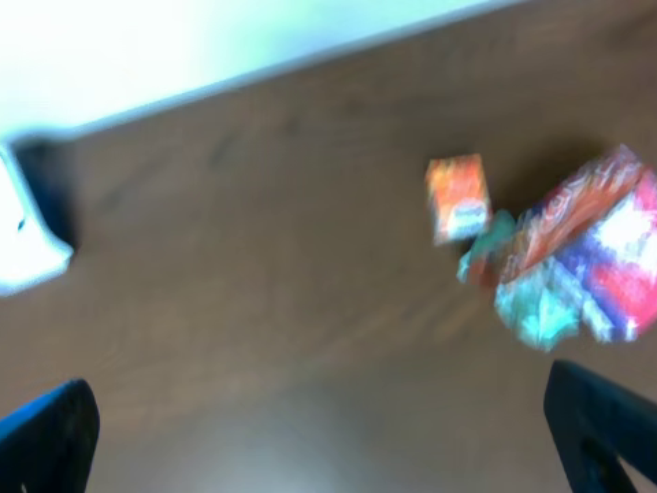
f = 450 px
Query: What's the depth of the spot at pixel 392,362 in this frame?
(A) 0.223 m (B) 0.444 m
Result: B
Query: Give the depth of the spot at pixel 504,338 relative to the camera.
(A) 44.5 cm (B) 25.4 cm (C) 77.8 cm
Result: A
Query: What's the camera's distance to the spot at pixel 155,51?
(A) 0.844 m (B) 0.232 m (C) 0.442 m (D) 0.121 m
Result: C
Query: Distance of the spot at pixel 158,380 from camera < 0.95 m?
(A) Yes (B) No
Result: A
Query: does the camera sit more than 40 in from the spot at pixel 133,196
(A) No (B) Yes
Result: A
